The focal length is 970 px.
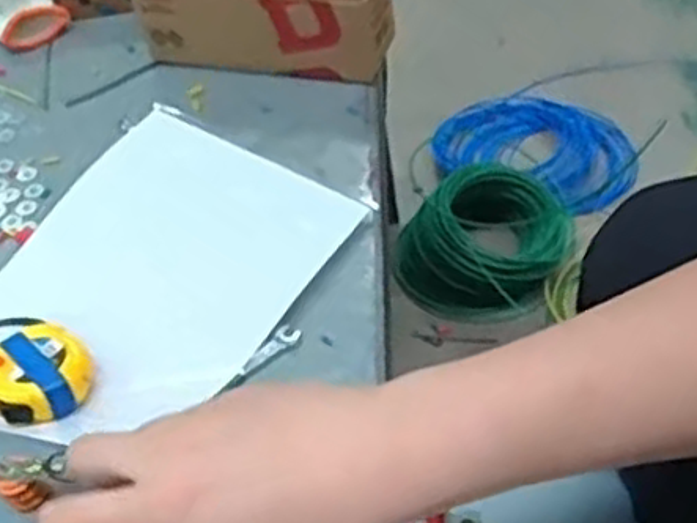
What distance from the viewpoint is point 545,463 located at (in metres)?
0.381

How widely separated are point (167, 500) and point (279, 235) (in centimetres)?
39.8

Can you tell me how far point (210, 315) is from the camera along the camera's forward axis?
2.380 feet

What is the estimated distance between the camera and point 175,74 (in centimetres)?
95.8

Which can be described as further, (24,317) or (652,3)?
(652,3)

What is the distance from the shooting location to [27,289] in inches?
29.14

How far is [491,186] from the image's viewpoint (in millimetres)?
1325

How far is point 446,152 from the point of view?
1494 millimetres

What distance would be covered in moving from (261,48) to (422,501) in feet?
2.067

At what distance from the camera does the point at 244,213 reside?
2.576 feet

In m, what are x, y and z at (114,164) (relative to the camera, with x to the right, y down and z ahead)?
(-0.188, -0.078, 0.829)

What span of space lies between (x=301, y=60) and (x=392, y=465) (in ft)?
2.007

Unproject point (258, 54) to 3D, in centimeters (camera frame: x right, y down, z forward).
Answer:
(-8.0, -19.3, 93.7)

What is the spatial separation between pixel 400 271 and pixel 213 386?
0.661 m

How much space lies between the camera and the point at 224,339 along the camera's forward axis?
0.708 meters

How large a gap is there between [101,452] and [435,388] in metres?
0.145

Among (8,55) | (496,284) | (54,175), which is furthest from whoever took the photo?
(496,284)

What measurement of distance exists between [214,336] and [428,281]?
2.007 ft

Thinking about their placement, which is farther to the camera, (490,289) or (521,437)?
(490,289)

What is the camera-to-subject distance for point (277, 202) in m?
0.791

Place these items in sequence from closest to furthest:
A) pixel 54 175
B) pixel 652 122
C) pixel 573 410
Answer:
pixel 573 410
pixel 54 175
pixel 652 122

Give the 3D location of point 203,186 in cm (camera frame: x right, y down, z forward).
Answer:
(-11.4, -5.9, 80.8)

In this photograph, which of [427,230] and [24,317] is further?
[427,230]
